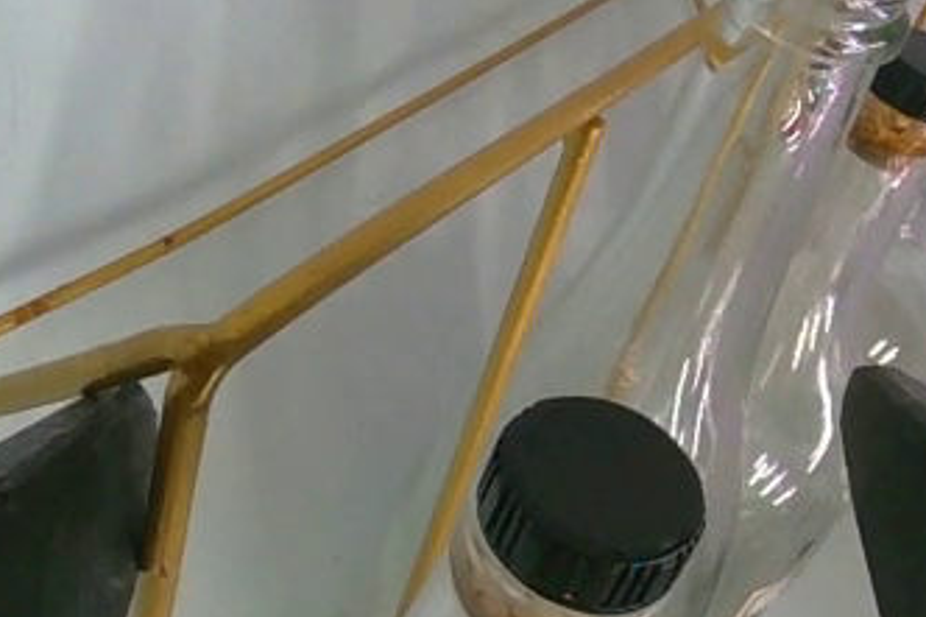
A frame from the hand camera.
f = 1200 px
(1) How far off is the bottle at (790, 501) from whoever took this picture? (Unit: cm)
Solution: about 34.2cm
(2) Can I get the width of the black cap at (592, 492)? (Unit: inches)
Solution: about 1.0in
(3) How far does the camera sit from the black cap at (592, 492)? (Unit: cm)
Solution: about 14.7cm
